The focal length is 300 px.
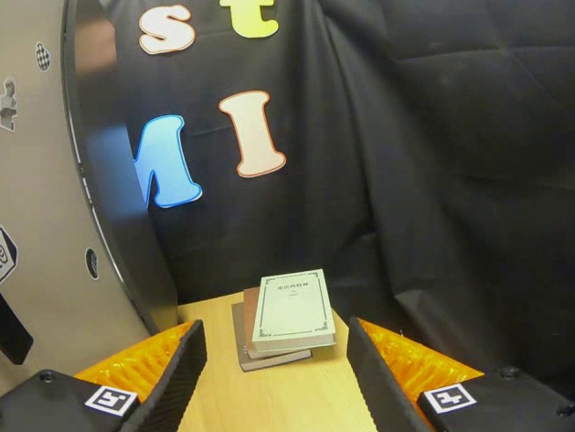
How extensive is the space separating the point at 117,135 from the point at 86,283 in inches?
14.14

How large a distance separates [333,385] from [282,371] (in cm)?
11.9

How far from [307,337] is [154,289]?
312 millimetres

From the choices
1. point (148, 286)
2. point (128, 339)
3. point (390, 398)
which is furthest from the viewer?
point (148, 286)

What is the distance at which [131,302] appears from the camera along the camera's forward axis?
392 millimetres

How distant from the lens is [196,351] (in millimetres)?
131

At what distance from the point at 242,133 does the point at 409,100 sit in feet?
1.73

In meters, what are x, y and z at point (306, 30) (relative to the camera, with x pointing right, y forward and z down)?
(0.076, 0.827, -0.733)

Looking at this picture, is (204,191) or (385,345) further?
(204,191)

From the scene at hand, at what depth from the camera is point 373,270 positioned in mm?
973

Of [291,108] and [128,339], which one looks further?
[291,108]

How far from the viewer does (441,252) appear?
76.7cm

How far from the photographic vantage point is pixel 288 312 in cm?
59.4

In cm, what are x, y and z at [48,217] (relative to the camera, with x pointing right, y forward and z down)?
(-24.2, 22.4, 0.5)

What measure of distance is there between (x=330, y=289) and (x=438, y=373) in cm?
99.0

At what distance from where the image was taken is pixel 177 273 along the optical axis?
88.5 centimetres

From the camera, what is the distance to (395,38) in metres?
0.68

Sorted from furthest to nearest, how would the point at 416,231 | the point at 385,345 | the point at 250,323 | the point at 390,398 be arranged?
the point at 416,231 → the point at 250,323 → the point at 385,345 → the point at 390,398

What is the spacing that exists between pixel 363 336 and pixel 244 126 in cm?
85.6

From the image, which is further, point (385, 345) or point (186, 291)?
point (186, 291)

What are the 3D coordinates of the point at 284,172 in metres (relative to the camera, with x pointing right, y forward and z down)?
(-0.008, 0.938, -0.160)

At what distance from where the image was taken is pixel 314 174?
948 mm

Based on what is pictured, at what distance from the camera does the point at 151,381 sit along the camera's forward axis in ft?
0.27
